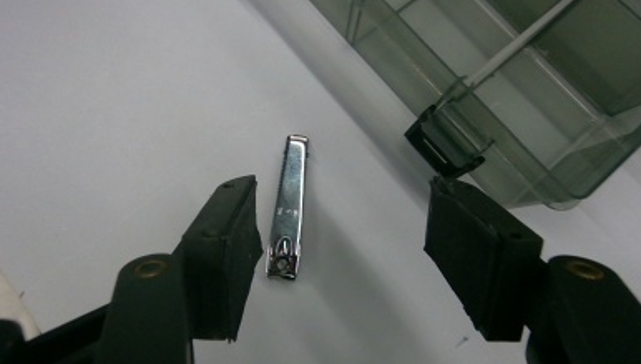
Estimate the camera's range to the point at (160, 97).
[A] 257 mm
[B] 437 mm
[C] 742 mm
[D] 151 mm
D
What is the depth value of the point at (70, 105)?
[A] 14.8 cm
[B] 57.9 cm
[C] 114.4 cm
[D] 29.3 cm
A
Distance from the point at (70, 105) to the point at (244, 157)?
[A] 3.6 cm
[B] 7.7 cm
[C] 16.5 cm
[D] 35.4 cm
B
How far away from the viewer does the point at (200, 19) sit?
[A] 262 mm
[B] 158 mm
B
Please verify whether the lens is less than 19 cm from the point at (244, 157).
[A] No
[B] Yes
B
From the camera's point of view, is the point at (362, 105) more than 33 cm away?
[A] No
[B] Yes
A
